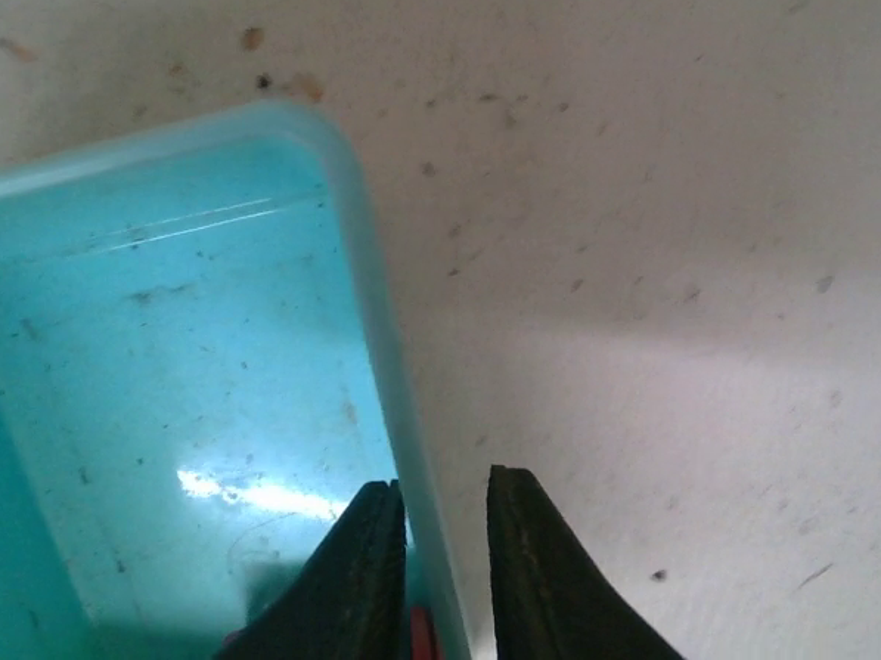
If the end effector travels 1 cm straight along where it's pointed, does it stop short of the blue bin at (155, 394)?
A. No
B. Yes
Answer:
B. Yes
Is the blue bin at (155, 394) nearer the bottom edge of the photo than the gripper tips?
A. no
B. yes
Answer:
A. no
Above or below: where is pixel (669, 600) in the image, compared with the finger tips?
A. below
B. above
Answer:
A. below
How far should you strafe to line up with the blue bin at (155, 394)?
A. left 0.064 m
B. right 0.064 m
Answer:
A. left 0.064 m
